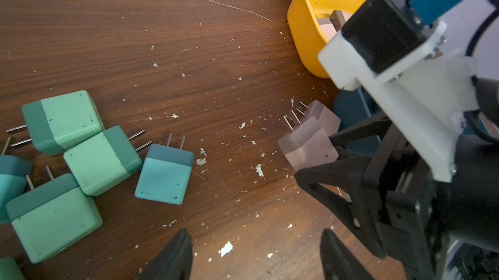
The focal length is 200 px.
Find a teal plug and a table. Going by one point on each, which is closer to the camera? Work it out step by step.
Teal plug: pixel (164, 175), depth ≈ 18.3 cm
Table: pixel (120, 15), depth ≈ 25.2 cm
Compare the depths: 18.3 < 25.2
Closer to the camera: teal plug
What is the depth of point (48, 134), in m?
0.165
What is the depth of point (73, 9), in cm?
23.5
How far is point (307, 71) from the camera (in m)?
0.325
